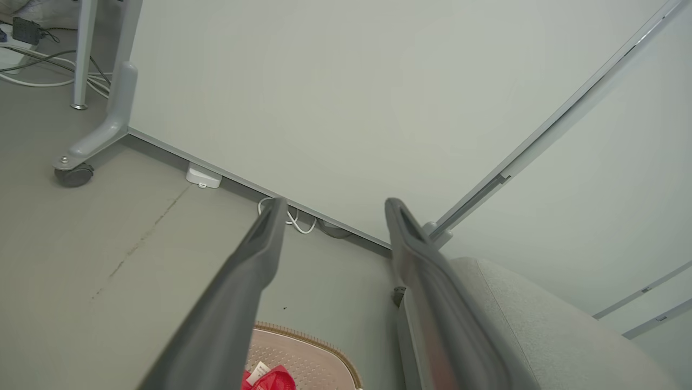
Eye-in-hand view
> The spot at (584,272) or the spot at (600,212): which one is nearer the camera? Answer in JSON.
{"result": "spot at (600,212)"}
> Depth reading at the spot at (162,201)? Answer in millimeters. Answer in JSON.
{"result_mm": 657}
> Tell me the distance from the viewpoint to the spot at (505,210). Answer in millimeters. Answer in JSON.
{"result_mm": 880}
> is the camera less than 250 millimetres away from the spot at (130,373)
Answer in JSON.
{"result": false}
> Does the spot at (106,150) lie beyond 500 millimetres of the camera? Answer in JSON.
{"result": true}
